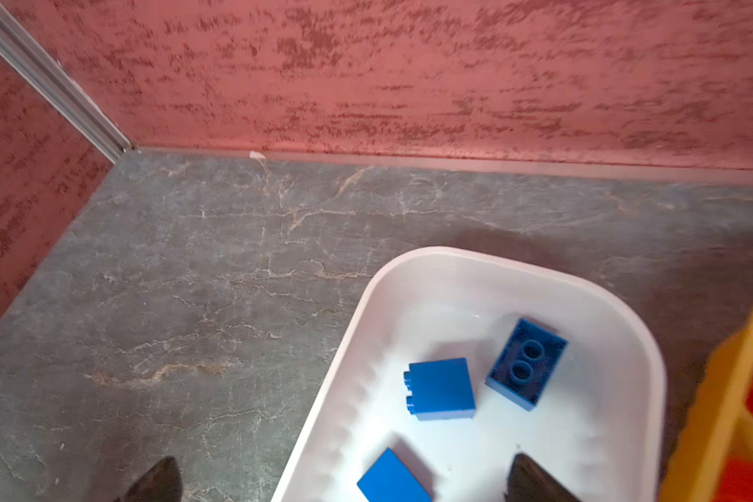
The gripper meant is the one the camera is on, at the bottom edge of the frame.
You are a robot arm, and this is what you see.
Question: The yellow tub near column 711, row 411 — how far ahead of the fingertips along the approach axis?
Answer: Depth-wise, along the approach, the yellow tub near column 711, row 411 lies in front of the fingers by 5.4 centimetres.

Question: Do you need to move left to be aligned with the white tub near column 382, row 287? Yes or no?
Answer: No

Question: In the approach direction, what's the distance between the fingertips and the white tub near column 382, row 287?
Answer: To be level with the white tub near column 382, row 287, the gripper must still advance 15.2 centimetres.

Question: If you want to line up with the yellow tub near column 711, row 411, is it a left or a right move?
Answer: The yellow tub near column 711, row 411 lies to the gripper's right.

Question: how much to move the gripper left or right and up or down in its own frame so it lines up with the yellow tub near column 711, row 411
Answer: The alignment correction needed for the yellow tub near column 711, row 411 in the tool frame is 18.1 centimetres right and 3.4 centimetres down.

